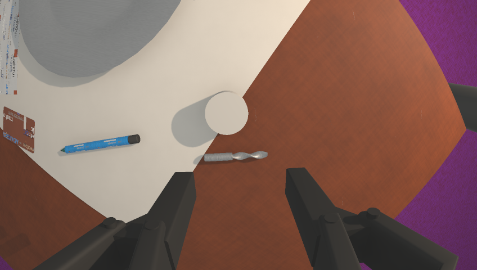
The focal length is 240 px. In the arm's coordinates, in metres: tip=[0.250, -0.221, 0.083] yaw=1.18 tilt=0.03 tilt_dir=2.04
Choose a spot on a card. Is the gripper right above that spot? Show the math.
Card: at (19, 129)
Spot straight below the gripper: (235, 123)
Gap right in the picture ~ -0.337 m
Gap up in the picture ~ 0.005 m (measured in the arm's xy plane; from this camera angle, the point appears below the landing spot)
Picture right, in the arm's axes = (cos(yaw), sin(yaw)) = (cos(1.18), sin(1.18)) = (0.381, 0.925)
Picture up, in the arm's axes = (-sin(yaw), cos(yaw)) = (-0.925, 0.381)
Move = gap right * picture right + gap up * picture up = -0.337 * (0.381, 0.925) + 0.005 * (-0.925, 0.381) = (-0.133, -0.310) m
Target = tip + move = (0.250, -0.221) + (-0.133, -0.310) = (0.117, -0.531) m
Length of the move = sqrt((-0.133)**2 + (-0.310)**2) = 0.337 m
Lined up (within 0.02 m)? 0.337 >= 0.02, so no
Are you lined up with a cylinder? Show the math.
Cylinder: at (226, 112)
Spot straight below the gripper: (235, 123)
Gap right in the picture ~ -0.009 m
Gap up in the picture ~ 0.011 m
Picture right, in the arm's axes = (cos(yaw), sin(yaw)) = (cos(1.18), sin(1.18)) = (0.381, 0.925)
Picture up, in the arm's axes = (-sin(yaw), cos(yaw)) = (-0.925, 0.381)
Move = gap right * picture right + gap up * picture up = -0.009 * (0.381, 0.925) + 0.011 * (-0.925, 0.381) = (-0.014, -0.004) m
Target = tip + move = (0.250, -0.221) + (-0.014, -0.004) = (0.236, -0.225) m
Length of the move = sqrt((-0.014)**2 + (-0.004)**2) = 0.015 m
Lined up (within 0.02 m)? 0.015 < 0.02, so yes
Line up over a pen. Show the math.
Pen: at (102, 144)
Spot straight below the gripper: (235, 123)
Gap right in the picture ~ -0.164 m
Gap up in the picture ~ -0.021 m
Picture right, in the arm's axes = (cos(yaw), sin(yaw)) = (cos(1.18), sin(1.18)) = (0.381, 0.925)
Picture up, in the arm's axes = (-sin(yaw), cos(yaw)) = (-0.925, 0.381)
Move = gap right * picture right + gap up * picture up = -0.164 * (0.381, 0.925) + (-0.021) * (-0.925, 0.381) = (-0.043, -0.160) m
Target = tip + move = (0.250, -0.221) + (-0.043, -0.160) = (0.207, -0.381) m
Length of the move = sqrt((-0.043)**2 + (-0.160)**2) = 0.166 m
Lined up to begin with (within 0.02 m)? 0.166 >= 0.02, so no
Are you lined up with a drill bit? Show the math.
Drill bit: at (234, 156)
Spot straight below the gripper: (235, 123)
Gap right in the picture ~ -0.003 m
Gap up in the picture ~ -0.042 m
Picture right, in the arm's axes = (cos(yaw), sin(yaw)) = (cos(1.18), sin(1.18)) = (0.381, 0.925)
Picture up, in the arm's axes = (-sin(yaw), cos(yaw)) = (-0.925, 0.381)
Move = gap right * picture right + gap up * picture up = -0.003 * (0.381, 0.925) + (-0.042) * (-0.925, 0.381) = (0.038, -0.019) m
Target = tip + move = (0.250, -0.221) + (0.038, -0.019) = (0.288, -0.240) m
Length of the move = sqrt(0.038**2 + (-0.019)**2) = 0.042 m
Lined up (within 0.02 m)? 0.042 >= 0.02, so no
